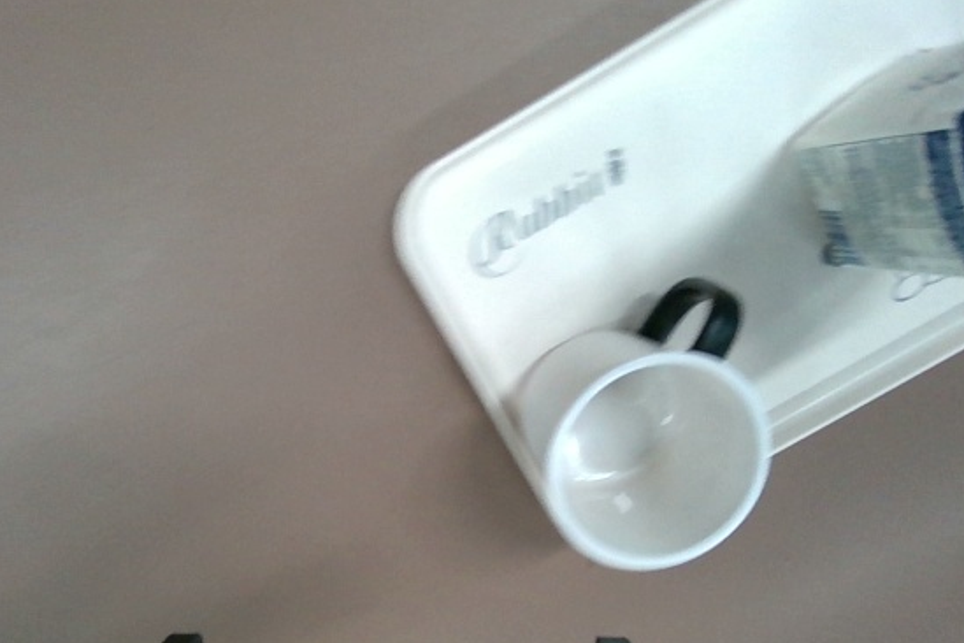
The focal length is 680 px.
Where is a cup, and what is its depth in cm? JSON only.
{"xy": [648, 438], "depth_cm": 37.2}
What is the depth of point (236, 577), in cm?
37.9
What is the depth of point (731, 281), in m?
0.35
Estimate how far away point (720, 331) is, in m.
0.28
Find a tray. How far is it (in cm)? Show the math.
Pixel: (643, 178)
Edge pixels: (648, 36), (855, 407)
Span in pixels = sqrt((855 - 648)^2 + (407 - 36)^2) = 425 px
True span ≈ 22.2 cm
Depth = focal length * true span / span in pixels = 680 * 22.2 / 425 = 35.5 cm
